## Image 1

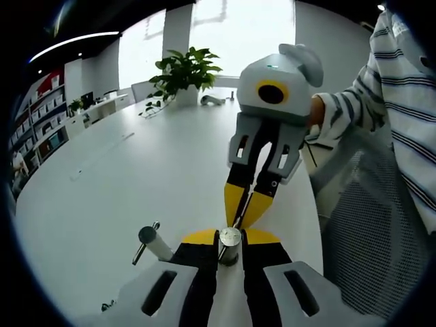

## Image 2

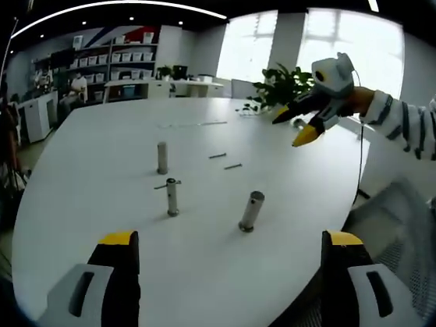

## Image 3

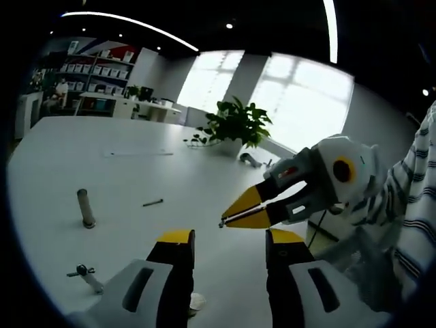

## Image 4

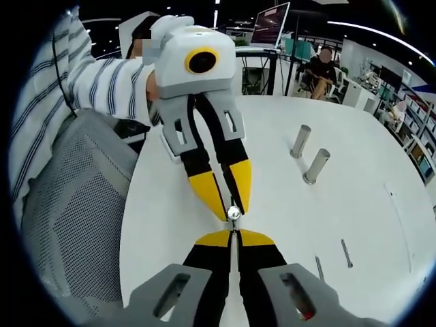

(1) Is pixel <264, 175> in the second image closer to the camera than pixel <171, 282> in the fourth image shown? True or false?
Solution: False
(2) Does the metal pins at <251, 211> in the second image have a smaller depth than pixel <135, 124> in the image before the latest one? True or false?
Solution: True
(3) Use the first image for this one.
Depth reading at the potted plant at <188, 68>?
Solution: 63.4 cm
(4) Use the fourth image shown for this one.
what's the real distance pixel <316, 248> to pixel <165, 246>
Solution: 20.3 cm
